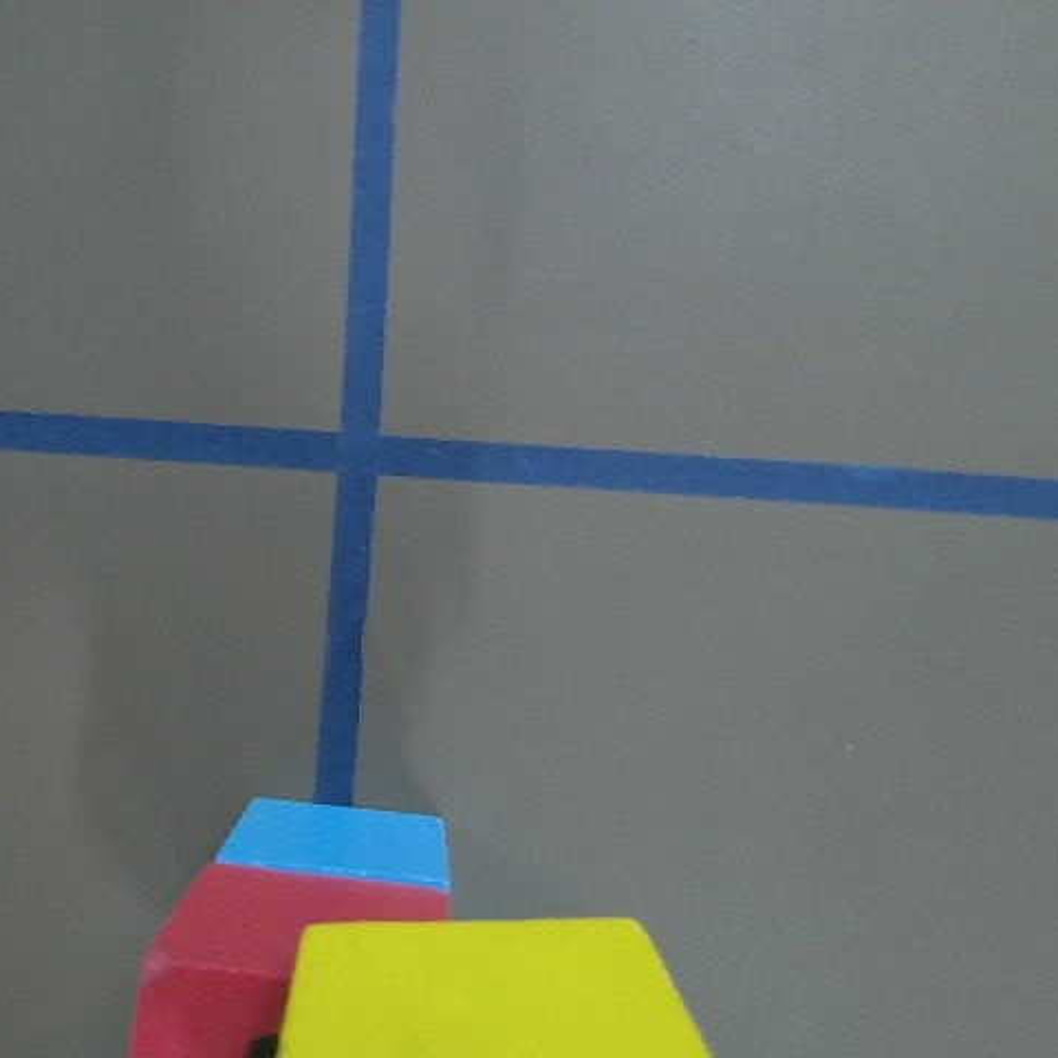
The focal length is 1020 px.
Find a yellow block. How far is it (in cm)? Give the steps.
Pixel: (549, 986)
Endpoints: (292, 988), (675, 988)
Size in pixels = 675 - 292 = 383 px
Actual size ≈ 4.8 cm
Depth = focal length · actual size / size in pixels = 1020 · 4.8 / 383 = 12.8 cm
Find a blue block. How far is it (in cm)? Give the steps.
Pixel: (397, 838)
Endpoints: (236, 828), (446, 854)
Size in pixels = √((446 - 236)² + (854 - 828)²) = 212 px
Actual size ≈ 4.7 cm
Depth = focal length · actual size / size in pixels = 1020 · 4.7 / 212 = 22.6 cm
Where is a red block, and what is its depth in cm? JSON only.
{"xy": [217, 970], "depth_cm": 16.1}
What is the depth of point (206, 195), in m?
0.258
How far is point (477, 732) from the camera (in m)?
0.257
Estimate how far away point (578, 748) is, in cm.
25.6
